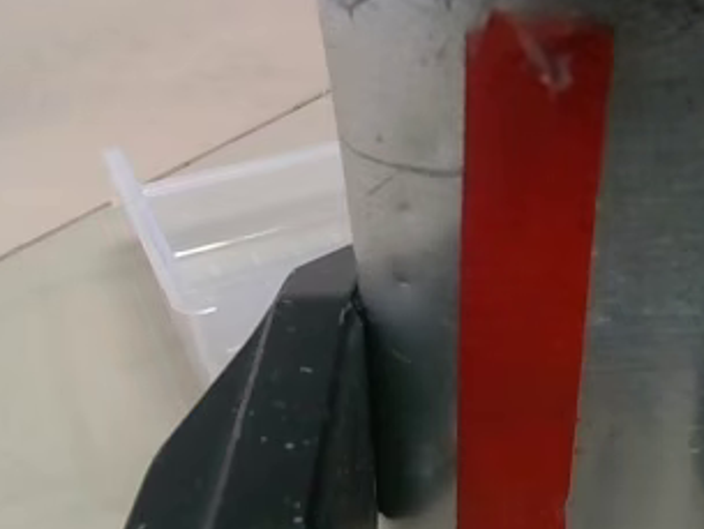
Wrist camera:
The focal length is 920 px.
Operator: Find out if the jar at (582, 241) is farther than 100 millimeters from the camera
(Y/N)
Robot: N
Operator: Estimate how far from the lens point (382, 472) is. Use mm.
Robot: 85 millimeters
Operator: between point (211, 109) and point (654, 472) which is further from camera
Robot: point (211, 109)
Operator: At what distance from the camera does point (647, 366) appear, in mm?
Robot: 68 millimeters
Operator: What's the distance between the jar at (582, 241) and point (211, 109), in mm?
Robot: 349 millimeters
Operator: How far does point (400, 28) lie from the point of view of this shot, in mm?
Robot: 62 millimeters
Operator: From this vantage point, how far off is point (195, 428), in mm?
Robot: 71 millimeters
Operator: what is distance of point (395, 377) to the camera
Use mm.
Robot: 78 millimeters
